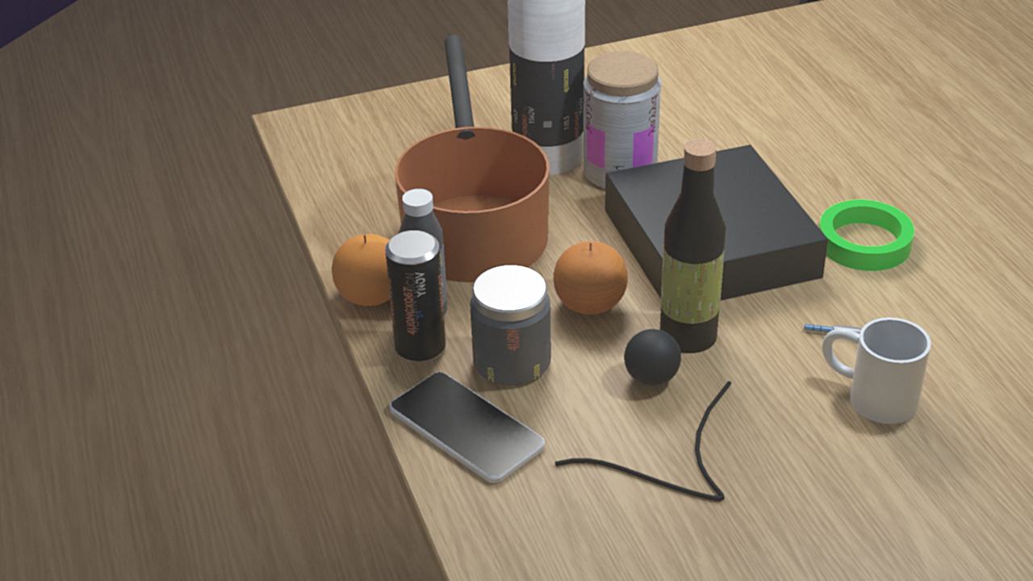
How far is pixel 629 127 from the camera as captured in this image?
65.99 inches

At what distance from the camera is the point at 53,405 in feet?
9.176

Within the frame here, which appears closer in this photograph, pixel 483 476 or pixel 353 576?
pixel 483 476

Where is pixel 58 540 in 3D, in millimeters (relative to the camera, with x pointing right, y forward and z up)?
(-788, 2527, -429)

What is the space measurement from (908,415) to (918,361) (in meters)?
0.068

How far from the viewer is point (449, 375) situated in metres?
1.476

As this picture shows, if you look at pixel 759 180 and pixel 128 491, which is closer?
pixel 759 180

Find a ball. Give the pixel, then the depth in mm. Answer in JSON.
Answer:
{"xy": [652, 357], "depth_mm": 1430}

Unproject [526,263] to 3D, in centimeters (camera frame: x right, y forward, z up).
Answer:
(1.1, 162.0, 3.0)

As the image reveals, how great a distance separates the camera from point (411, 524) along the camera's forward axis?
253.6cm

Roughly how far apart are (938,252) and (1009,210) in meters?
0.125

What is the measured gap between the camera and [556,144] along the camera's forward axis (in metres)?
1.742

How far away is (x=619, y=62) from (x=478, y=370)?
43.0 centimetres

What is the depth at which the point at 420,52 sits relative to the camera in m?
3.834

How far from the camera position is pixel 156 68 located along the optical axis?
380.0cm

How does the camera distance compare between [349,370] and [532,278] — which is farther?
[349,370]

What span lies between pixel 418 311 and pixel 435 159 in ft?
0.934

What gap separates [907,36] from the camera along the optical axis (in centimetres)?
201.3
